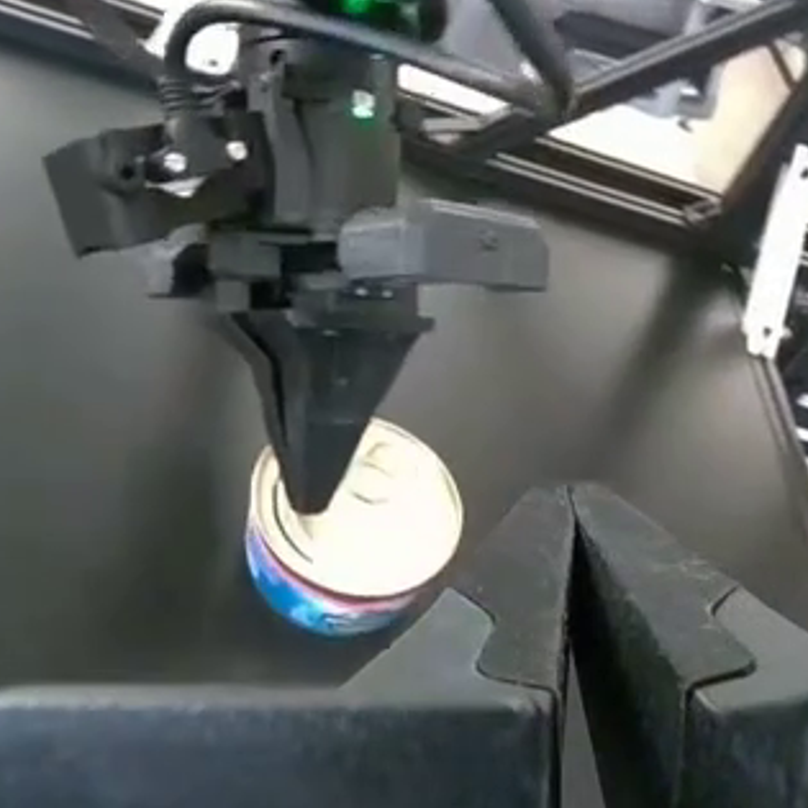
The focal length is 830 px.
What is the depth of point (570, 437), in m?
0.476
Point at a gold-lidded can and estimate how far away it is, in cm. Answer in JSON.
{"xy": [342, 563], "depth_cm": 30.5}
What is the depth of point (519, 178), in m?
0.621
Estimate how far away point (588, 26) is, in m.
1.928
